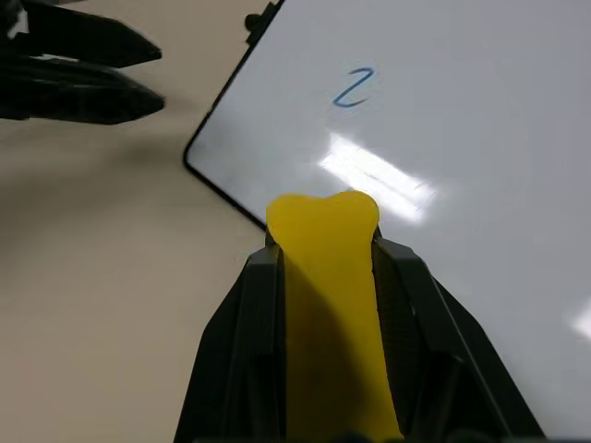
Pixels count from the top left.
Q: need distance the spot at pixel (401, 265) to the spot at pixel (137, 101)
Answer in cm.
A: 14.2cm.
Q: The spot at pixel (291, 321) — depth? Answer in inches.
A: 3.5in.
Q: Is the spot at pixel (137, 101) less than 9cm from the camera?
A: No.
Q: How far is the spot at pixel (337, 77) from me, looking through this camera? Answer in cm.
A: 21.1cm.
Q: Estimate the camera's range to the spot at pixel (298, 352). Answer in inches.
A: 3.4in.
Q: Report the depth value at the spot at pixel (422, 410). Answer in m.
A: 0.066m.
